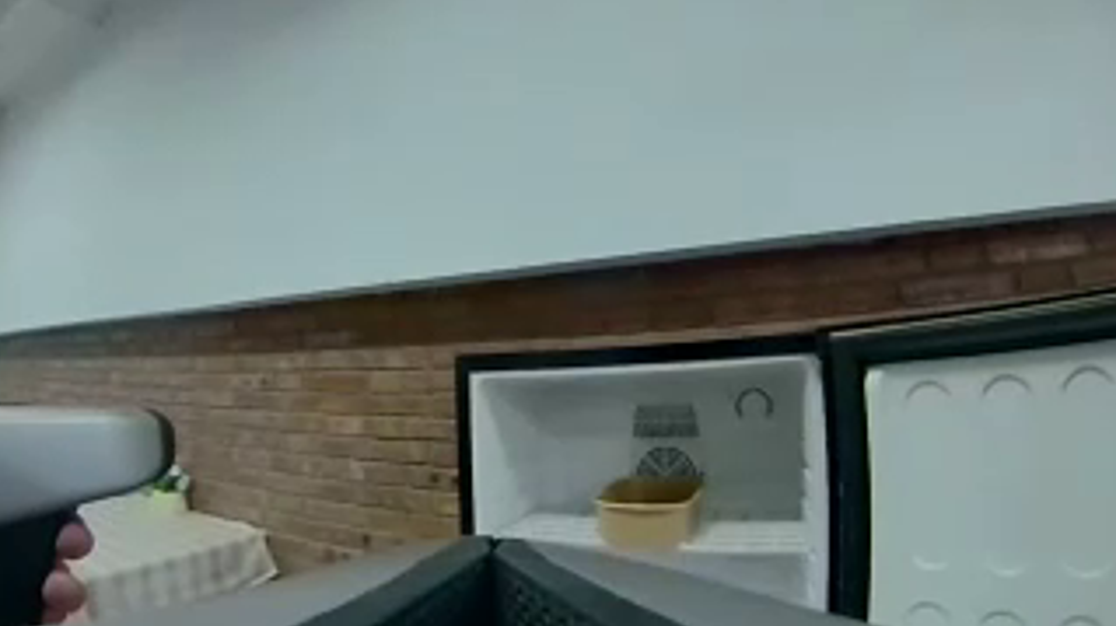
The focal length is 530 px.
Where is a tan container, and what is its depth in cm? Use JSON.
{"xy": [638, 512], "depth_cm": 55.3}
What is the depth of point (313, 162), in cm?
138.1
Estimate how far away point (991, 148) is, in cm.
74.5
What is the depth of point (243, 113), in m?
1.557
